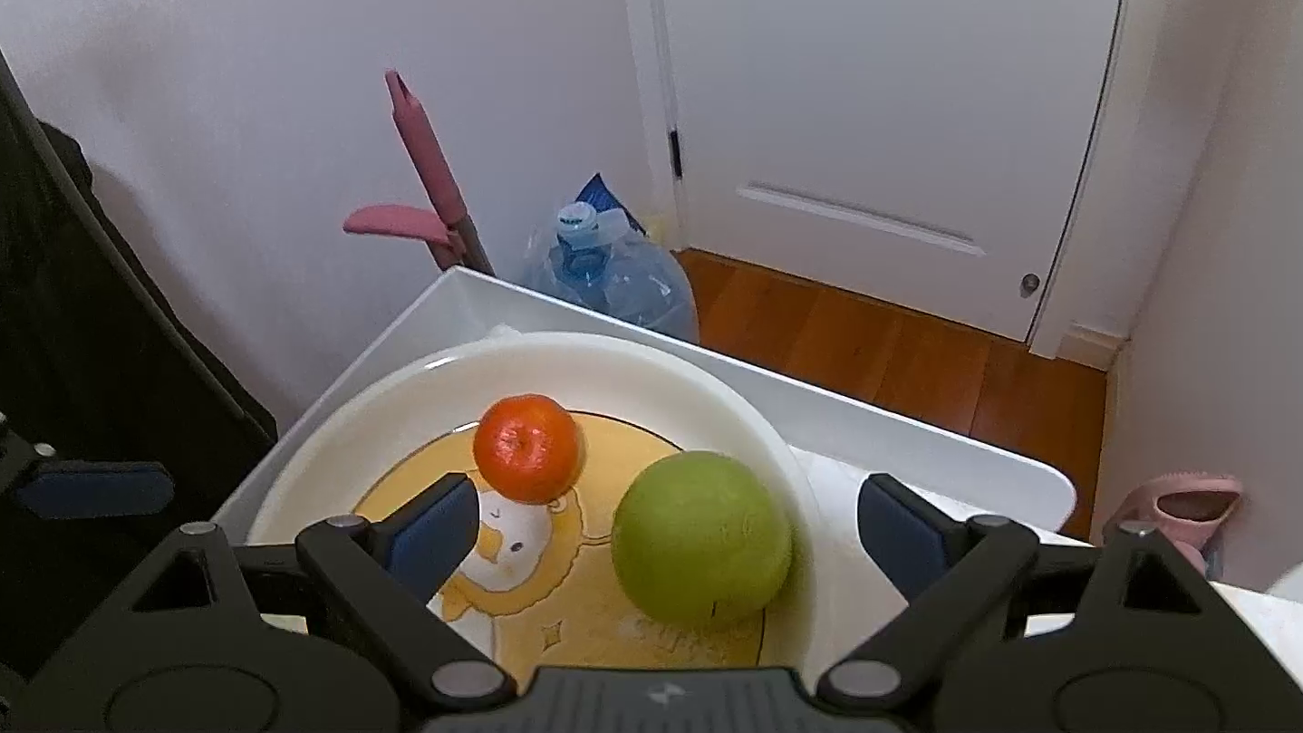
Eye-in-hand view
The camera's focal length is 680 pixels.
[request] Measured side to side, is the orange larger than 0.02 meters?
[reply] yep
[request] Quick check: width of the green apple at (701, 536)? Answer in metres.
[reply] 0.05
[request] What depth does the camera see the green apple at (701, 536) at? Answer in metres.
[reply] 0.18
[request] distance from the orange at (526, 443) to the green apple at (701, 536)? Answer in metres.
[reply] 0.08
